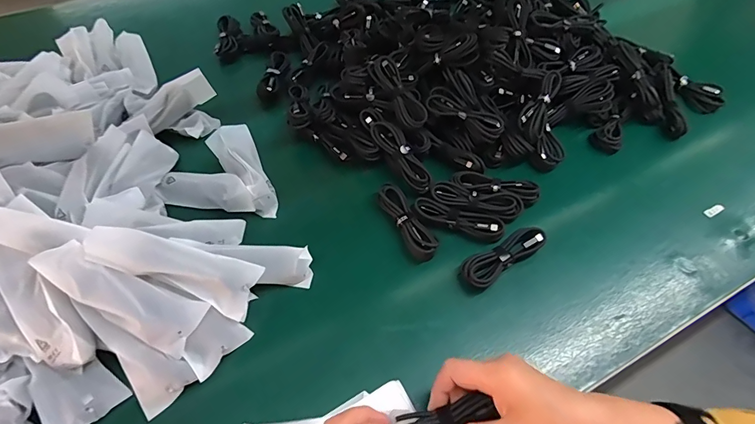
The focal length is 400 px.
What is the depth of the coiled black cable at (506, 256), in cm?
46.4
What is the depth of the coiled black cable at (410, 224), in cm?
49.1
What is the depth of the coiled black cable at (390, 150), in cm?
53.0
